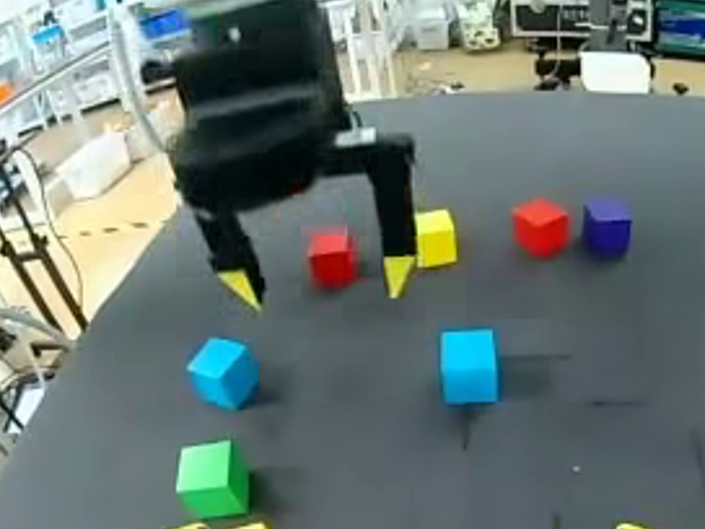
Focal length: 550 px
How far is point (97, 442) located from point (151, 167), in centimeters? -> 300.3 centimeters
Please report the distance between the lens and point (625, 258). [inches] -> 15.0 inches
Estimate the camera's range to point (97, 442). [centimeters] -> 33.6 centimeters
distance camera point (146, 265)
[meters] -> 0.513 meters
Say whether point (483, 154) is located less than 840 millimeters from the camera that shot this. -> Yes
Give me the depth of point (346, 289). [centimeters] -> 41.5 centimeters
